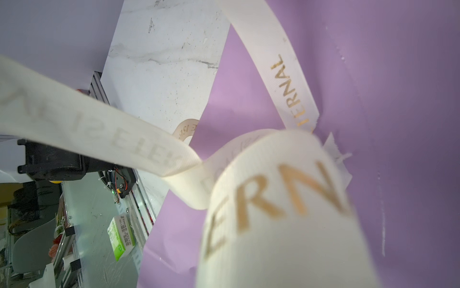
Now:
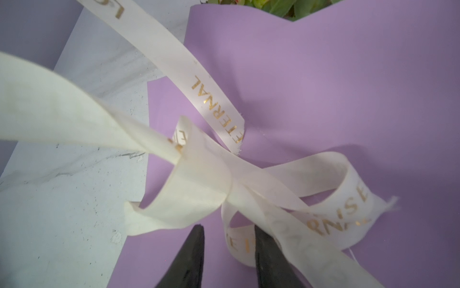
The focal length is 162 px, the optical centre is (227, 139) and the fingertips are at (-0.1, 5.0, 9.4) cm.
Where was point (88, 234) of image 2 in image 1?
[170, 117]
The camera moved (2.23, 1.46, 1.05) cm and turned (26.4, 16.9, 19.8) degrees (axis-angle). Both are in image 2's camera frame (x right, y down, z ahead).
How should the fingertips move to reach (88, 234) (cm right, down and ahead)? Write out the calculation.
Same point in image 1: (170, 117)
Lens distortion: small
Corrected for the turn = (170, 117) rotated by (-26.4, -16.9, -19.8) degrees = (110, 233)
Disparity in x = 110 - 88 = 22 px
Pixels from centre = 110 - 227 = -117 px
Depth = (focal length * move right - pixels from centre * move ahead) / disparity = (162 * 2.23 - (-117) * 1.05) / 22 = (361.26 - (-122.85)) / 22 = 484.11 / 22 = 22.0 cm
Right of the camera: about -19.0 cm
Down from the camera: about 12.1 cm
From the fingertips = (right, down, depth) - fingertips = (-19.0, 12.1, 22.0) - (-0.1, 5.0, 9.4) = (-18.9, 7.1, 12.6) cm
Between the fingers? no
